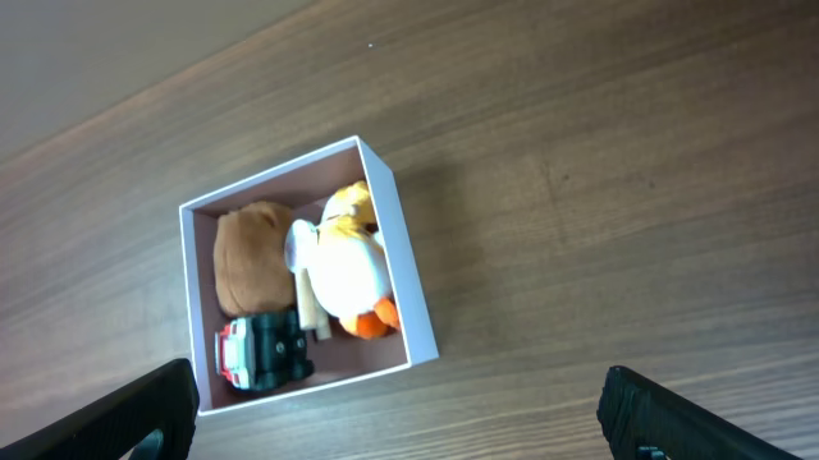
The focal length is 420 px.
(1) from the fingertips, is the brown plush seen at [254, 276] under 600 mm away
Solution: Yes
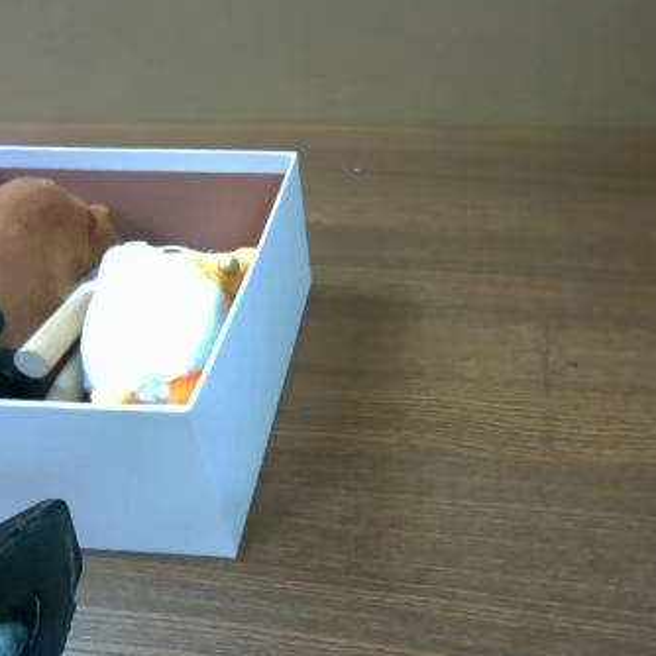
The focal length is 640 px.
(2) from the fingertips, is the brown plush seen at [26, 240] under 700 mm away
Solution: Yes
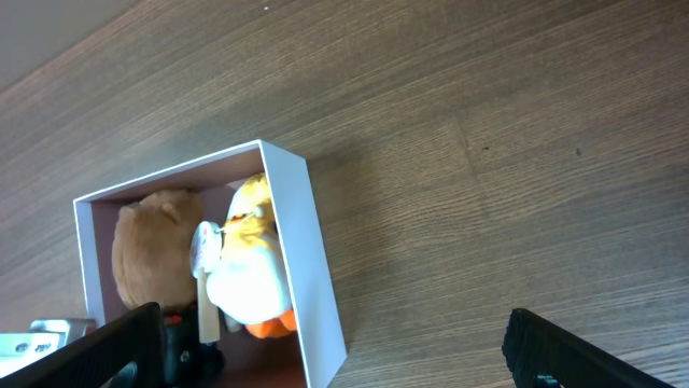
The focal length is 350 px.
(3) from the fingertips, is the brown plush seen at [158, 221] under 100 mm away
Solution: No
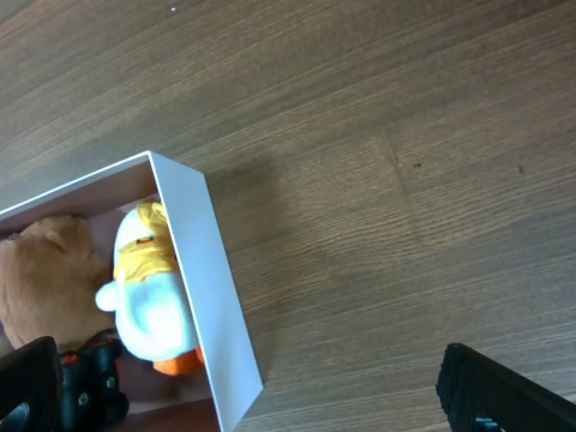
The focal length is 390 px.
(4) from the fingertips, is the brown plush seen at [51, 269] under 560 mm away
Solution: Yes
